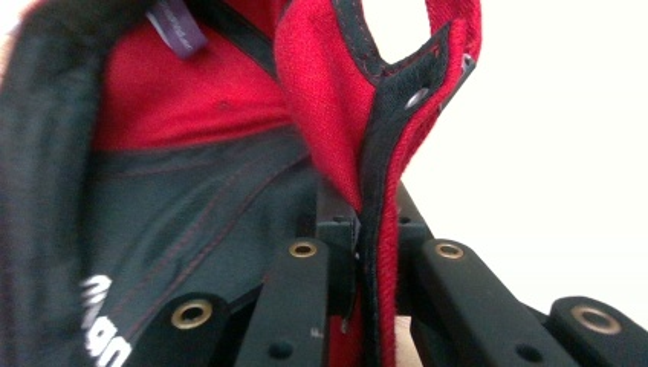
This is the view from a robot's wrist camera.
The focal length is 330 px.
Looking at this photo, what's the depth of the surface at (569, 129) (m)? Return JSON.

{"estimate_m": 0.183}

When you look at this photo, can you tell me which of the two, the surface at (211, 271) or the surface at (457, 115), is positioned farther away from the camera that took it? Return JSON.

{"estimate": "surface at (457, 115)"}

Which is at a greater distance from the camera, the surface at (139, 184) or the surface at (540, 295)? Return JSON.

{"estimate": "surface at (139, 184)"}

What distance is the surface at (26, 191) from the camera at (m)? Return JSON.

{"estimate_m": 0.154}

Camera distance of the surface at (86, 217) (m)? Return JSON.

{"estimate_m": 0.162}

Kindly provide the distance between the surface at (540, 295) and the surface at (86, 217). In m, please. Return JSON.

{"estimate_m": 0.214}

